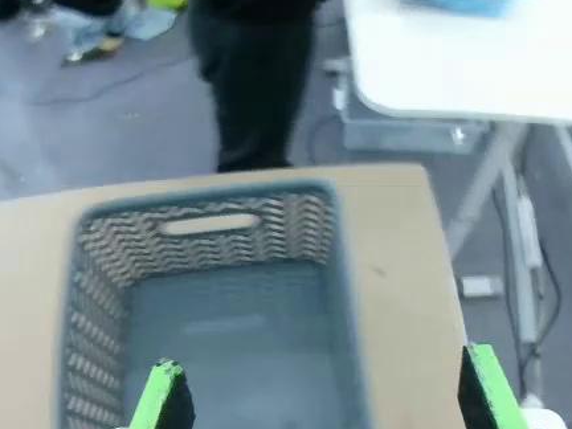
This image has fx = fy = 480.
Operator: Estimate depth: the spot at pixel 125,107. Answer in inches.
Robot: approx. 74.5 inches
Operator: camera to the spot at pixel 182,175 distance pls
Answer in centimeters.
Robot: approx. 167.8 centimeters
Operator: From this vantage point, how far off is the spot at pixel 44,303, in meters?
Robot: approx. 0.475 meters
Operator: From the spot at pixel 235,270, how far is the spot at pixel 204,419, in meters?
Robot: approx. 0.151 meters
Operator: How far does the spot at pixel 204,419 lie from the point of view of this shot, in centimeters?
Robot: approx. 40.3 centimeters
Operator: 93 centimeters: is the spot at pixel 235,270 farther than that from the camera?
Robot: no
